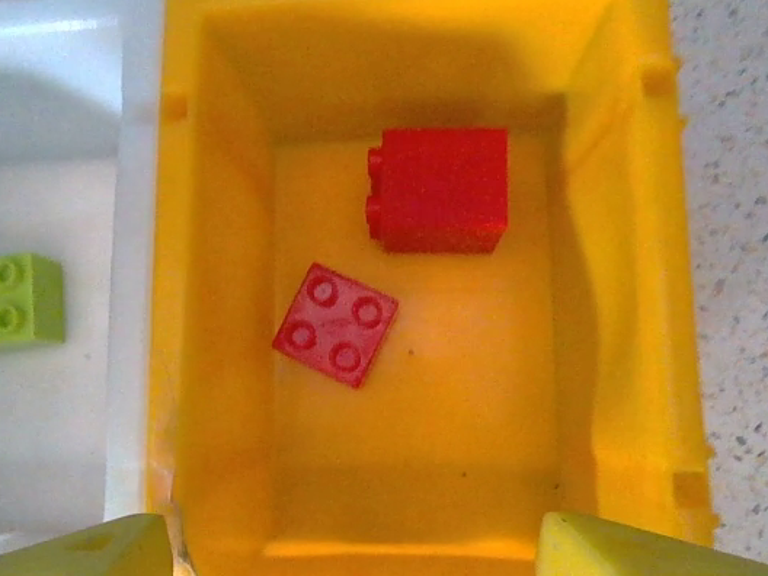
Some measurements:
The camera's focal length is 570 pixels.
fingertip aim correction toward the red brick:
Right 2.7cm / up 3.4cm.
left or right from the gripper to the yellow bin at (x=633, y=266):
Right.
